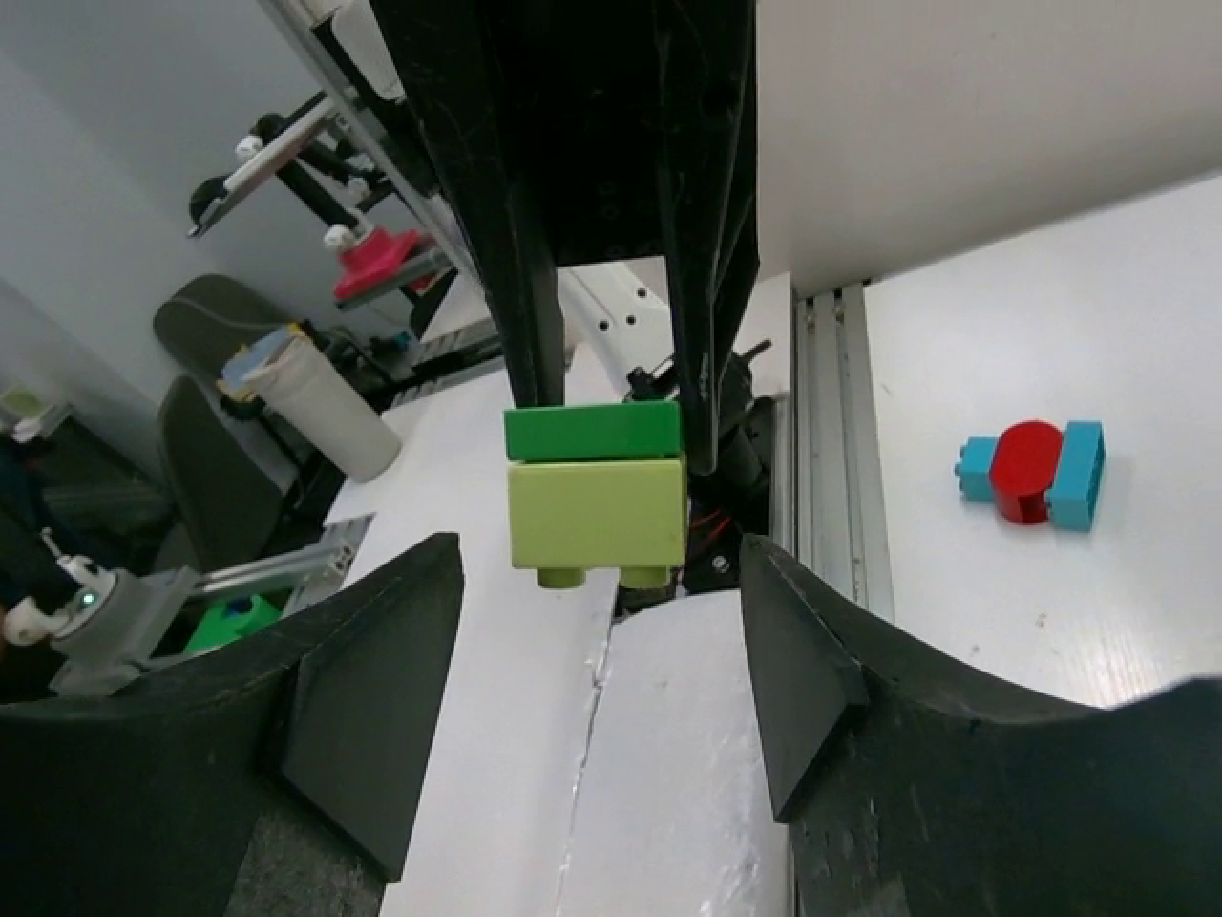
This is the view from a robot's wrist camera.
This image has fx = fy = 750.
How long is the yellow-green lego at (583, 516) at its longest point, in cm? Use a full sentence.

The overall length of the yellow-green lego at (583, 516) works out to 3.1 centimeters.

Estimate how far from the lens the yellow-green lego at (583, 516) is. [cm] Use a full sentence.

Along the camera's viewing axis, the yellow-green lego at (583, 516) is 13.3 centimeters out.

Quick check: width of the yellow-green lego at (583, 516), in cm? Use a full sentence.

The width of the yellow-green lego at (583, 516) is 1.8 centimeters.

